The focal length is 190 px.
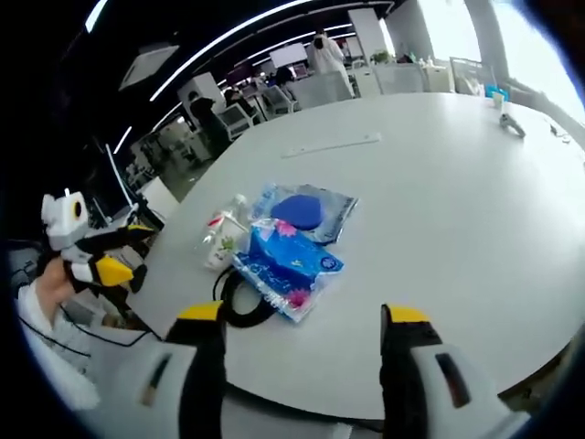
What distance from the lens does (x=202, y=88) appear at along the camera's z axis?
3584 millimetres

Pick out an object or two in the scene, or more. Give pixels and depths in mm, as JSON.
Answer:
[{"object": "thin pale strip", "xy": [334, 144], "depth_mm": 521}, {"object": "tissue pack", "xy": [285, 261], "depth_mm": 247}]

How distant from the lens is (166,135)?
3795mm

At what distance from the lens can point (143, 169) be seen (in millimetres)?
3717

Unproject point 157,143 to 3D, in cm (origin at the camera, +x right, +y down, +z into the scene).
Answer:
(-384.9, -213.0, 378.8)

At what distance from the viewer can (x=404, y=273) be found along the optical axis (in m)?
0.216

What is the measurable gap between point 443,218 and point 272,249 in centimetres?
26.8

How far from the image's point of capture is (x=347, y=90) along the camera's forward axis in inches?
51.05

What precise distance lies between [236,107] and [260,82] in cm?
112.2

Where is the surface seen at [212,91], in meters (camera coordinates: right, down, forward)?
(-2.296, -3.422, 3.759)

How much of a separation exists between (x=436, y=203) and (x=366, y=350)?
0.252 m

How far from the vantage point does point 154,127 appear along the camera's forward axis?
3.708 metres

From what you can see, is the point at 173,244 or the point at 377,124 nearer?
the point at 173,244

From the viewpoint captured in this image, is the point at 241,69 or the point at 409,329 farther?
the point at 241,69

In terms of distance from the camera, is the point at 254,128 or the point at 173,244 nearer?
the point at 173,244

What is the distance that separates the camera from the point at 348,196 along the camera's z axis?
0.329 meters

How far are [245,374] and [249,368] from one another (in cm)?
1.3

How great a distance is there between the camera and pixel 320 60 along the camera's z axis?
5.920 ft
